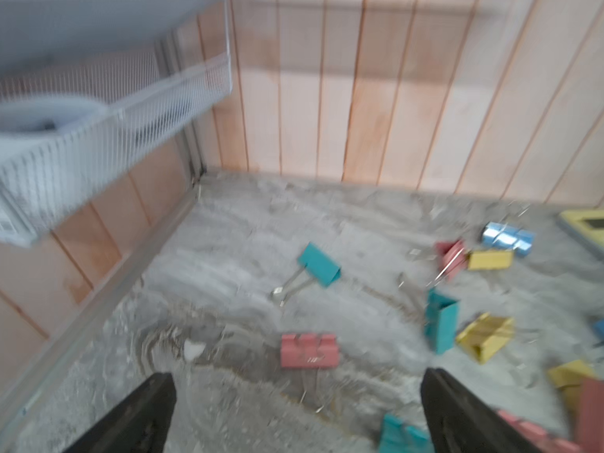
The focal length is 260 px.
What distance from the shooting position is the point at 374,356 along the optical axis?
242mm

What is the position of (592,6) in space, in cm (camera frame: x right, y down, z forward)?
(34.4, -24.3, 32.1)

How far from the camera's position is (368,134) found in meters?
0.443

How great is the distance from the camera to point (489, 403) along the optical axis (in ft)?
0.707

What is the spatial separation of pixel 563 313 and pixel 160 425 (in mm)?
373

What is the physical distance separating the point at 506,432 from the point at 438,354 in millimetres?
204

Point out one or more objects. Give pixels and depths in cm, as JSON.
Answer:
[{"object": "pink clip", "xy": [308, 351], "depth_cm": 23.1}]

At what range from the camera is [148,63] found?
33.3 cm

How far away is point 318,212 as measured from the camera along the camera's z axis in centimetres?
39.4

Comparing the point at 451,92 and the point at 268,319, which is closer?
the point at 268,319

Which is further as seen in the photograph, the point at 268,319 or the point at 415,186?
the point at 415,186

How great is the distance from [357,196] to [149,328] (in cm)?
32.6

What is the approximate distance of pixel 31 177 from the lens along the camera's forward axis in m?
0.162

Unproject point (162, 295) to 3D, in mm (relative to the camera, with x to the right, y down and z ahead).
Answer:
(-155, 71, 287)

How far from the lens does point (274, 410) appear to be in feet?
0.687

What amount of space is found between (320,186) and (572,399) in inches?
14.03

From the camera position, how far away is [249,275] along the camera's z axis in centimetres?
30.8

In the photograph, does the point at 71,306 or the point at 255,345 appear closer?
the point at 255,345
